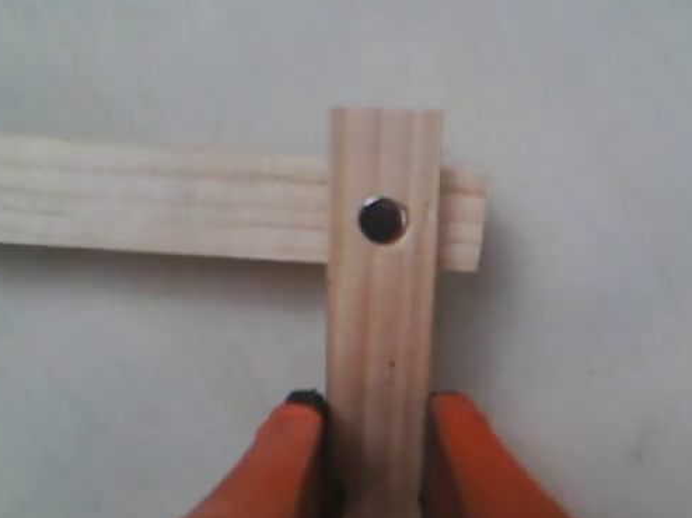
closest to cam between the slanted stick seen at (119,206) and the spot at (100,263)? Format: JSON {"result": "slanted stick seen at (119,206)"}
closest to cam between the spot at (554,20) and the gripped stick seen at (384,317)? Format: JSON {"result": "gripped stick seen at (384,317)"}
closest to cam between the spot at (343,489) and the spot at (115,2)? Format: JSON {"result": "spot at (343,489)"}
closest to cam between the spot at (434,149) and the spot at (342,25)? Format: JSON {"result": "spot at (434,149)"}
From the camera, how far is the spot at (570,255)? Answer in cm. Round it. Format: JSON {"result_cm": 14}
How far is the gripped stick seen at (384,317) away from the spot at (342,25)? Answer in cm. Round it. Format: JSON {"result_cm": 6}
